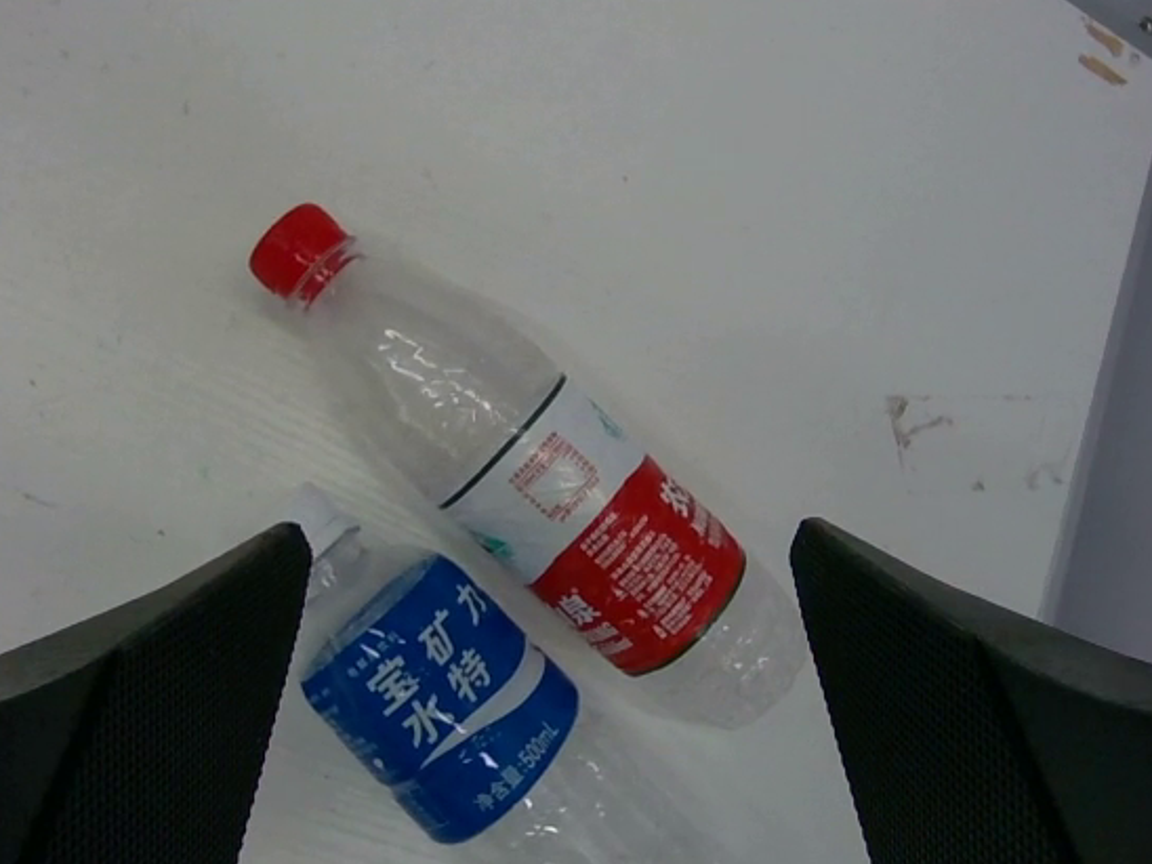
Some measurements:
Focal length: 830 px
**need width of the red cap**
30 mm

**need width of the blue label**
72 mm

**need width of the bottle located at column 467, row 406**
58 mm

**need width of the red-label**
58 mm

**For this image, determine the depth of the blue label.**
239 mm

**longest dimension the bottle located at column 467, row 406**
226 mm

